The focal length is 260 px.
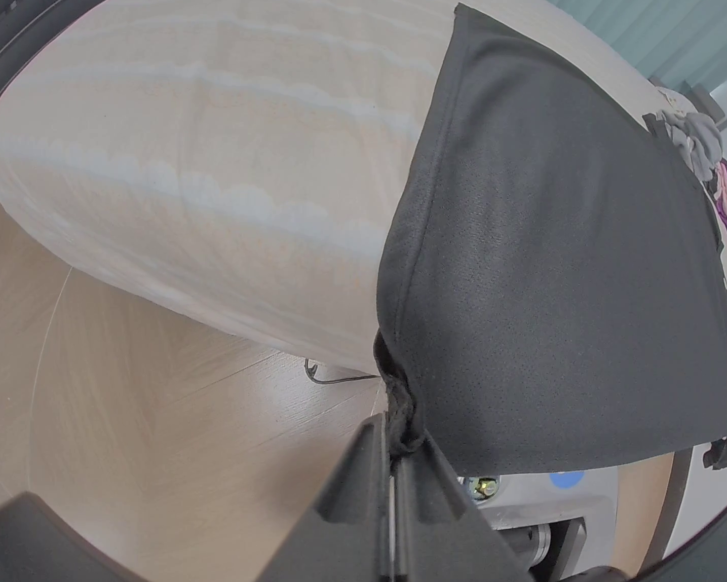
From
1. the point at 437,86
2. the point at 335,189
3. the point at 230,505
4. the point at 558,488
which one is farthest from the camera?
the point at 230,505

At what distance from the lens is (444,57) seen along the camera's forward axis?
165mm

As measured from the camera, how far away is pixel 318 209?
0.117 metres

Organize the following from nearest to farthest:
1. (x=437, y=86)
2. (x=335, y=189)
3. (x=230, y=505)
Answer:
(x=335, y=189)
(x=437, y=86)
(x=230, y=505)

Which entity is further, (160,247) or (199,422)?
(199,422)

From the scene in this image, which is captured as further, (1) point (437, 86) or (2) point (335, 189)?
(1) point (437, 86)

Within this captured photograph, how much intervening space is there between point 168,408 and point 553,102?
2.486 ft

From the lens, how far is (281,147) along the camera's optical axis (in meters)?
0.120

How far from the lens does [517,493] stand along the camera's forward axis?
0.234 m

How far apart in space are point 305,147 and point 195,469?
0.612 metres

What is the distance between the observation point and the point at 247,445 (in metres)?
0.457

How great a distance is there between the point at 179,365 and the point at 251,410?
6.87 inches

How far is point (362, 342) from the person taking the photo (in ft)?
0.539

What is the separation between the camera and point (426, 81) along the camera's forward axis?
0.150 metres

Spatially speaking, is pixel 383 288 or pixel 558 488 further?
pixel 558 488

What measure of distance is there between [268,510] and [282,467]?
106mm

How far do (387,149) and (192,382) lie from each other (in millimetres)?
558

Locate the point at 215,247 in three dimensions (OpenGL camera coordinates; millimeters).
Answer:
(-75, 21, -124)

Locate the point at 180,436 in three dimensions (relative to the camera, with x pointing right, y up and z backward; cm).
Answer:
(-37.5, -29.0, -43.7)

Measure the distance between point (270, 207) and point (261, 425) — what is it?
1.611ft

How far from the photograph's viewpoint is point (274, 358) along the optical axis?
50.9 centimetres

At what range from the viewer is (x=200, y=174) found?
0.113 m

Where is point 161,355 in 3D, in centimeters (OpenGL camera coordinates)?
(-42.2, -13.2, -47.2)
